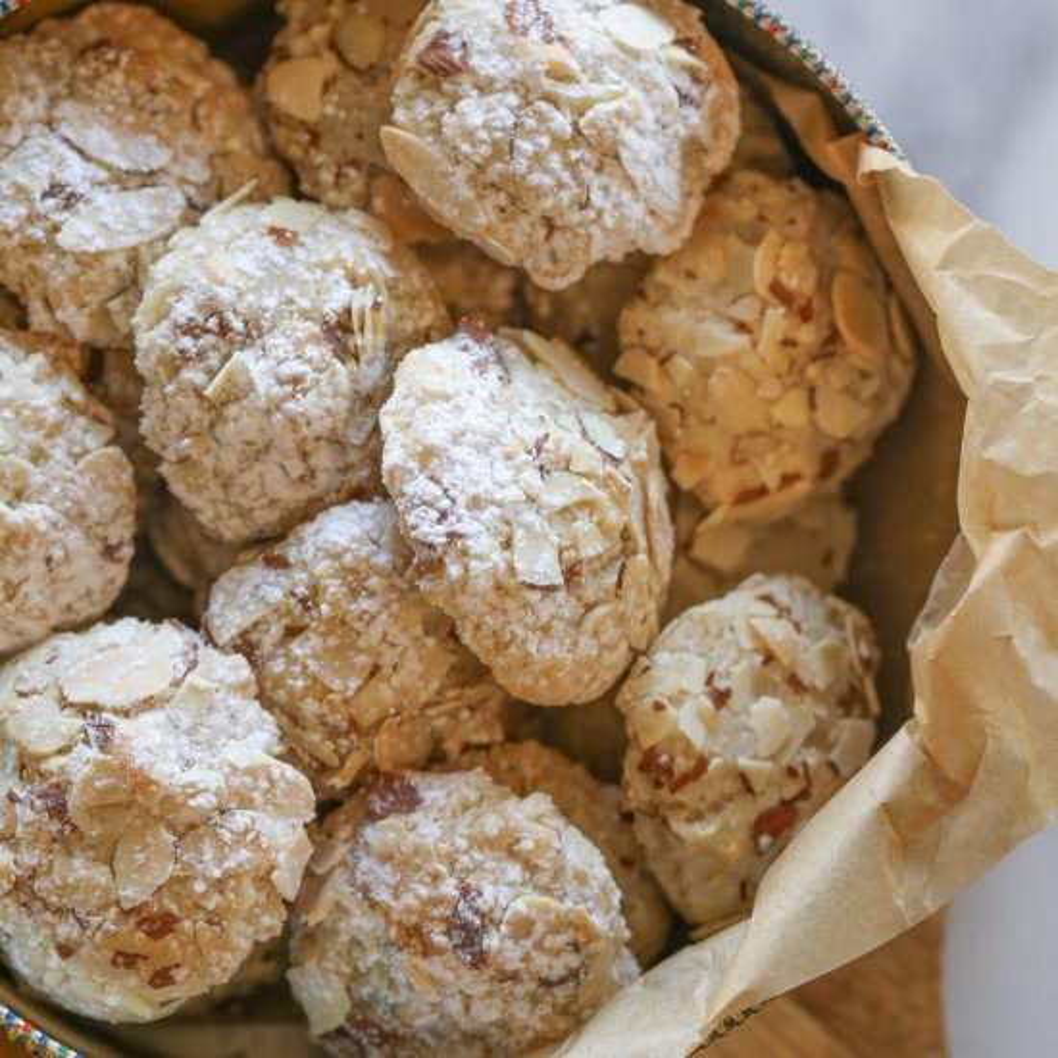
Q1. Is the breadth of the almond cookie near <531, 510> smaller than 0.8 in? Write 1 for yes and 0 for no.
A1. 0

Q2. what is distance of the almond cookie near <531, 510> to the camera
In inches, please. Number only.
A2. 11.6

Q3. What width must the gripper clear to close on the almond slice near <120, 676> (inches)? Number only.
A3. 0.3

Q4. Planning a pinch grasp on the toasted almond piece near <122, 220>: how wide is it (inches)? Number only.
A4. 0.3

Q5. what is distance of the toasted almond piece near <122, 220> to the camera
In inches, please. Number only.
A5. 12.1

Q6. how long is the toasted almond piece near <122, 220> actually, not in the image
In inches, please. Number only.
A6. 0.7

